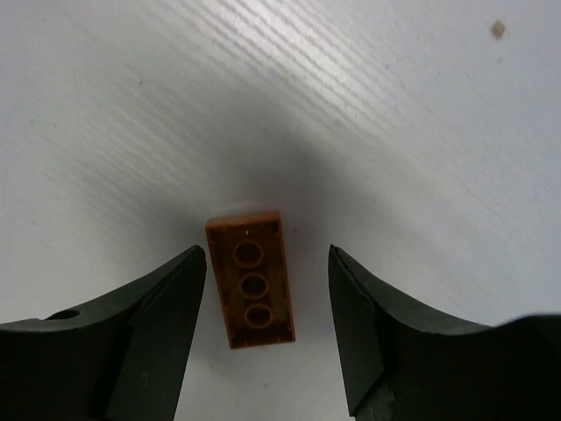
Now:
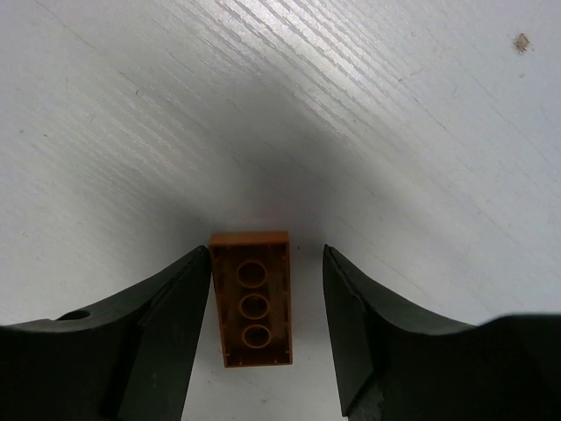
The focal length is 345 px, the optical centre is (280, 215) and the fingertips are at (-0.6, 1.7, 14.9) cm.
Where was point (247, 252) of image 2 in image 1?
[242, 233]
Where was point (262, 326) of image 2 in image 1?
[263, 305]
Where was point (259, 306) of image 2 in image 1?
[258, 285]
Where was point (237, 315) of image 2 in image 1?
[238, 296]
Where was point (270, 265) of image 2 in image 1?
[265, 244]
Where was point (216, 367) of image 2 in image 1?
[220, 350]
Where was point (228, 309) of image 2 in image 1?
[229, 289]
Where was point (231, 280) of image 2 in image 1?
[229, 261]
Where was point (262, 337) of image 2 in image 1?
[264, 316]
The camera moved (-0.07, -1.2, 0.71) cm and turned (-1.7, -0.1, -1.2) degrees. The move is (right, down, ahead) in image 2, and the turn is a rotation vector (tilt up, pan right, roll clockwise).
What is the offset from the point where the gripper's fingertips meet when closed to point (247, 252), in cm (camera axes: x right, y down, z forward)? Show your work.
In image 1: (242, 233)
Lens distortion: small
With the camera's turn undone = (242, 233) rotated by (1.7, 0.1, 1.2) degrees = (242, 222)
Parallax in y = 222 − 252 = -30 px
Pixels from centre = 222 − 215 = 7 px
Depth = (focal length × move down − pixels from centre × move ahead) / parallax = (345 × (-1.2) − 7 × 0.71) / (-30) = (-414 − 4.97) / (-30) = -418.97 / (-30) = 14.0 cm
Right of the camera = (x − centre x) × depth / focal length = (247 − 280) × 14.0 / 345 = -1.3 cm
Down from the camera = (y − centre y) × depth / focal length = (252 − 215) × 14.0 / 345 = 1.5 cm
From the fingertips = (right, down, depth) − fingertips = (-1.3, 1.5, 14.0) − (-0.6, 1.7, 14.9) = (-0.7, -0.2, -0.9) cm
If I closed now, would that point be between the fingertips? yes
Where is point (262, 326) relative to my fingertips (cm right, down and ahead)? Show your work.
In image 1: (263, 305)
Lens distortion: small
With the camera's turn undone = (263, 305) rotated by (1.7, 0.1, 1.2) degrees = (262, 294)
Parallax in y = 294 − 326 = -32 px
Pixels from centre = 294 − 215 = 79 px
Depth = (focal length × move down − pixels from centre × move ahead) / parallax = (345 × (-1.2) − 79 × 0.71) / (-32) = (-414 − 56.09) / (-32) = -470.09 / (-32) = 14.7 cm
Right of the camera = (x − centre x) × depth / focal length = (262 − 280) × 14.7 / 345 = -0.8 cm
Down from the camera = (y − centre y) × depth / focal length = (326 − 215) × 14.7 / 345 = 4.7 cm
From the fingertips = (right, down, depth) − fingertips = (-0.8, 4.7, 14.7) − (-0.6, 1.7, 14.9) = (-0.2, 3.0, -0.2) cm
If I closed now, would that point be between the fingertips? maybe
